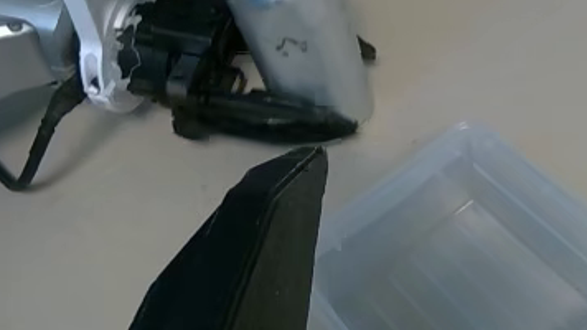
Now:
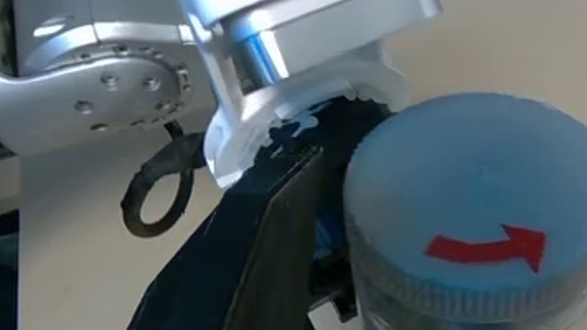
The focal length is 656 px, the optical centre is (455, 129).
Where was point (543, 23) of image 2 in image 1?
out of view
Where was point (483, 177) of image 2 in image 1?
moved
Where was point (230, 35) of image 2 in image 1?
moved
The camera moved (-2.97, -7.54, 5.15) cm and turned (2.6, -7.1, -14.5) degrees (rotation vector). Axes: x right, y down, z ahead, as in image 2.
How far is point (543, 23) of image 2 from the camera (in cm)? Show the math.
In image 1: out of view, so can't triangulate
Depth by eye ≈ 49.3 cm
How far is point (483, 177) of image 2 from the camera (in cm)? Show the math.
In image 1: it moved, so can't triangulate
Depth by eye ≈ 13.0 cm
